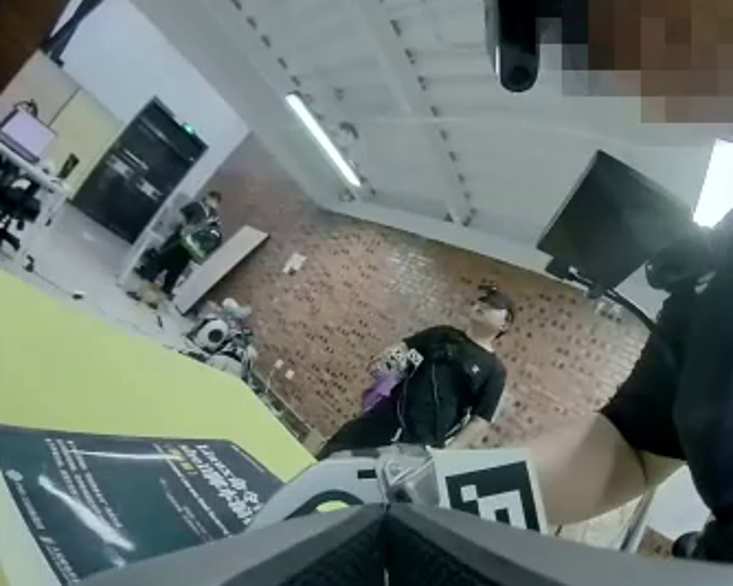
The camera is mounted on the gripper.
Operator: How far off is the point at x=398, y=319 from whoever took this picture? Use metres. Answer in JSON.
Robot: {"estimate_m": 3.26}
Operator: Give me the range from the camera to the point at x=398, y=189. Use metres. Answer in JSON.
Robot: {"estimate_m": 4.08}
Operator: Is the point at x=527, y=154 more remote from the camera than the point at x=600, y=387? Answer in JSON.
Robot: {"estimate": true}
